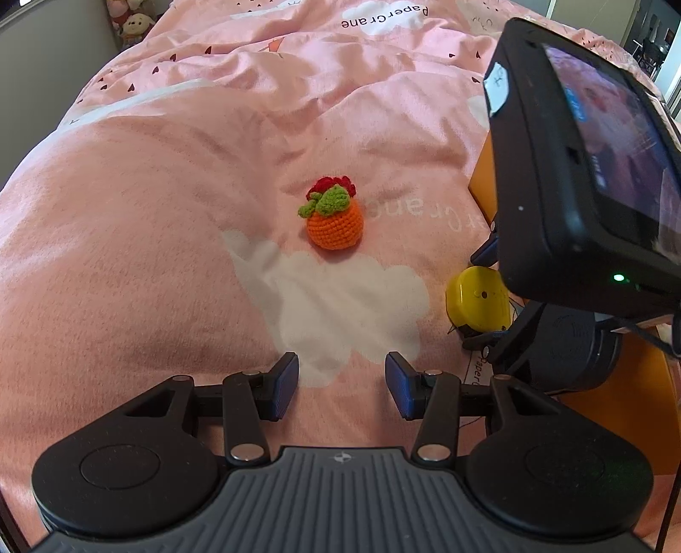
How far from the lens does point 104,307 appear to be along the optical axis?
0.308 feet

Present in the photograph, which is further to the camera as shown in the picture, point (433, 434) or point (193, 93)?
point (193, 93)

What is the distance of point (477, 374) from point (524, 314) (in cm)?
8.3

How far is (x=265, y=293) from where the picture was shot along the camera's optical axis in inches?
7.59

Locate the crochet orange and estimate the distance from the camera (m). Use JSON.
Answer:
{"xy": [335, 220], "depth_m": 0.219}

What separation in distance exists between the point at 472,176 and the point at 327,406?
248mm

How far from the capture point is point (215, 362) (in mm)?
129

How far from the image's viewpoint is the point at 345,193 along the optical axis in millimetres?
216

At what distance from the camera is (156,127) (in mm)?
168

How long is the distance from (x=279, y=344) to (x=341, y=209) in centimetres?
10.1

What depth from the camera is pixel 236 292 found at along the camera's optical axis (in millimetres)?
153

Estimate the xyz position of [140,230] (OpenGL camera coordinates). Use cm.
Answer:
(-9.1, 2.4, -12.2)

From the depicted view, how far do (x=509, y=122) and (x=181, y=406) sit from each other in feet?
0.387

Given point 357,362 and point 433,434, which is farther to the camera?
point 357,362

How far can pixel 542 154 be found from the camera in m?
0.052

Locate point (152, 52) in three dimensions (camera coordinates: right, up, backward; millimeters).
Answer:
(-318, 389, -353)

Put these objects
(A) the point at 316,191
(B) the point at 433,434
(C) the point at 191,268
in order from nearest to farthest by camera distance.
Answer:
(B) the point at 433,434 < (C) the point at 191,268 < (A) the point at 316,191

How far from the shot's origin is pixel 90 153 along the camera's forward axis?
12.5cm
